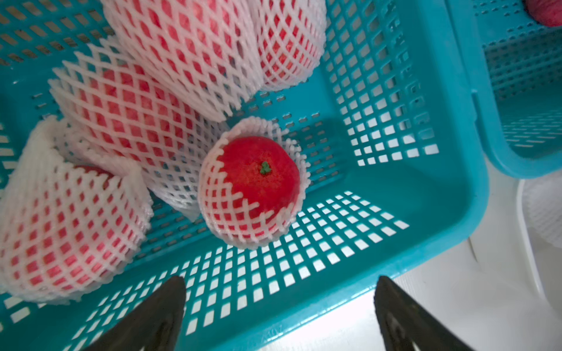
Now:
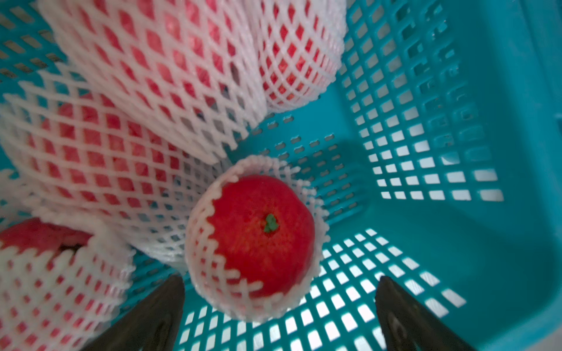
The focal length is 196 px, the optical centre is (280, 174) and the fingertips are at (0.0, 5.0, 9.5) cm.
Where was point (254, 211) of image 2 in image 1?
[253, 158]
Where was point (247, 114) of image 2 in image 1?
[248, 82]
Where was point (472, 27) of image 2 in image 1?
[414, 21]
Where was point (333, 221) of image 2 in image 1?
[318, 186]
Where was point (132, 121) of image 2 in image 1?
[158, 87]
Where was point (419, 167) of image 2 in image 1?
[384, 134]
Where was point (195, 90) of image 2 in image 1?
[211, 60]
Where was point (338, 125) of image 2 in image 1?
[323, 105]
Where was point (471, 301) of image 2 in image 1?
[412, 224]
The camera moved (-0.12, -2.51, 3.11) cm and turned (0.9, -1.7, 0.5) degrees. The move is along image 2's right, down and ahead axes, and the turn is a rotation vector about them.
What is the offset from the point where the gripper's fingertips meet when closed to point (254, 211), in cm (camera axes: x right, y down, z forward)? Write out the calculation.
Same point in image 1: (253, 158)
Lens distortion: small
Without the rotation = (253, 158) rotated by (-0.9, 1.7, -0.5) degrees = (259, 161)
Disparity in y = 161 − 211 = -50 px
Pixels from centre = 161 − 174 = -13 px
Depth = (focal length × move down − pixels from centre × move ahead) / disparity = (196 × (-2.51) − (-13) × 3.11) / (-50) = (-491.96 − (-40.43)) / (-50) = -451.53 / (-50) = 9.0 cm
Right of the camera = (x − centre x) × depth / focal length = (254 − 280) × 9.0 / 196 = -1.2 cm
Down from the camera = (y − centre y) × depth / focal length = (211 − 174) × 9.0 / 196 = 1.7 cm
From the fingertips = (right, down, depth) − fingertips = (-1.2, 1.7, 9.0) − (0.0, 5.0, 9.5) = (-1.2, -3.3, -0.5) cm
Is that point where the fingertips would close? no
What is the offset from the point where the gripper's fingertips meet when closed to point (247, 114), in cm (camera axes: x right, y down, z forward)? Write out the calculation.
Same point in image 1: (248, 82)
Lens distortion: small, but non-square pixels can throw off triangulation
Estimated depth ≈ 10.0 cm
Right of the camera ≈ -1.7 cm
Down from the camera ≈ -2.8 cm
From the fingertips = (right, down, depth) − fingertips = (-1.7, -2.8, 10.0) − (0.0, 5.0, 9.5) = (-1.7, -7.8, 0.5) cm
Is that point where the fingertips would close? no
